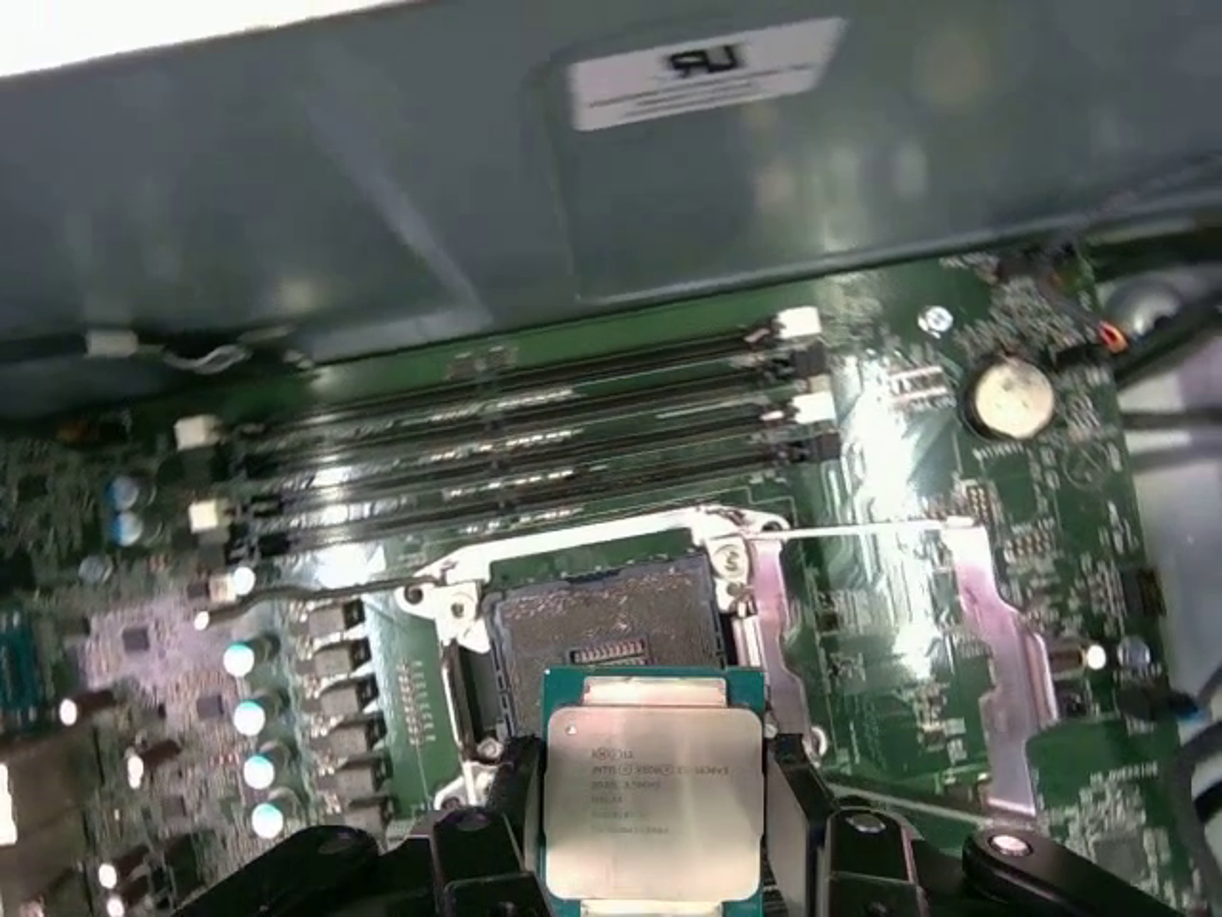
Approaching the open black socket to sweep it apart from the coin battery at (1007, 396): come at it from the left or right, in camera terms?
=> right
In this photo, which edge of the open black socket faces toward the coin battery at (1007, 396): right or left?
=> right
